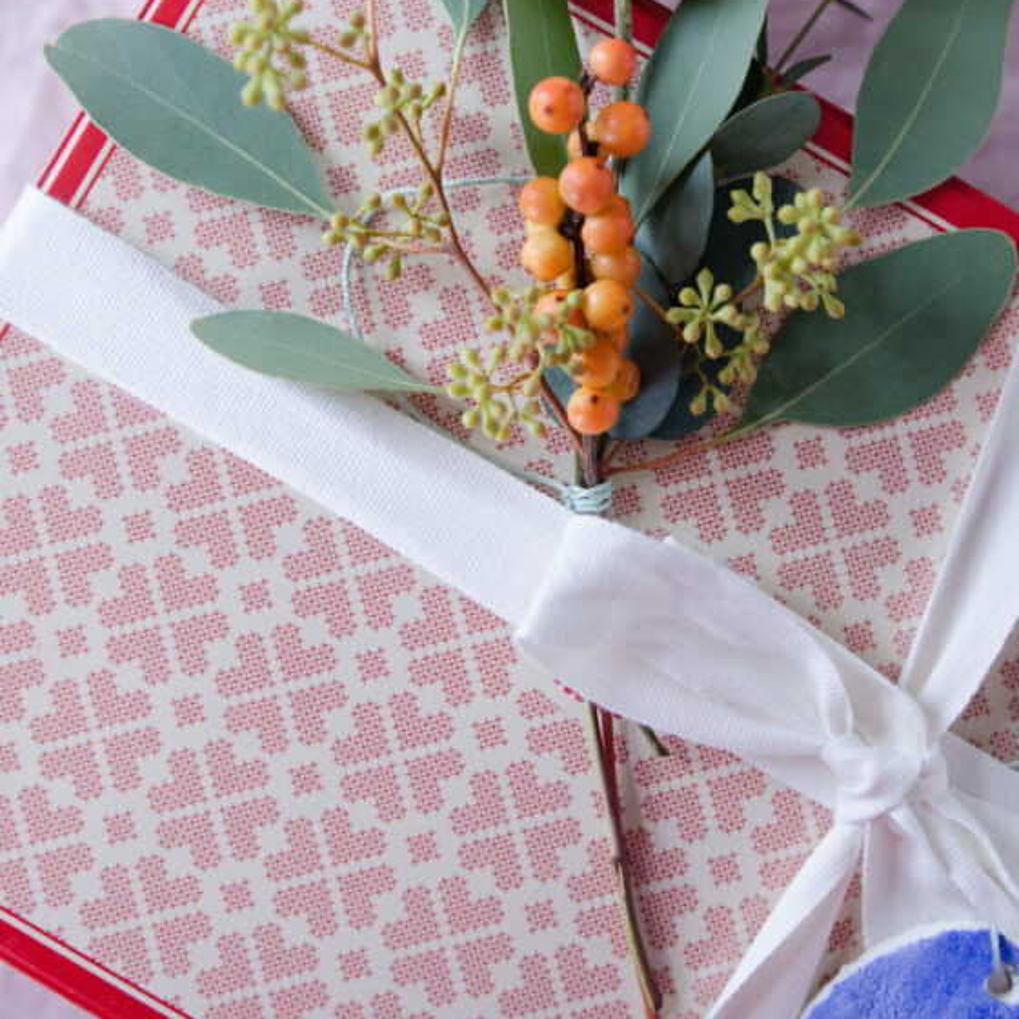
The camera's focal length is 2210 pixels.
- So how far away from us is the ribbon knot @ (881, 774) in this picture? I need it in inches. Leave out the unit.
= 14.3
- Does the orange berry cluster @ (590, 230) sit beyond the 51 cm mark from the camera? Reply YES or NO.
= NO
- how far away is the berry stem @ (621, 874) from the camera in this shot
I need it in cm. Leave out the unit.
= 37.6
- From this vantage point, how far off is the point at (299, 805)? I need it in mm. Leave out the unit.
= 380
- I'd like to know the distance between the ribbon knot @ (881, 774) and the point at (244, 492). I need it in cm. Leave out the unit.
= 11.8
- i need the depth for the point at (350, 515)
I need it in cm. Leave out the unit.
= 37.5
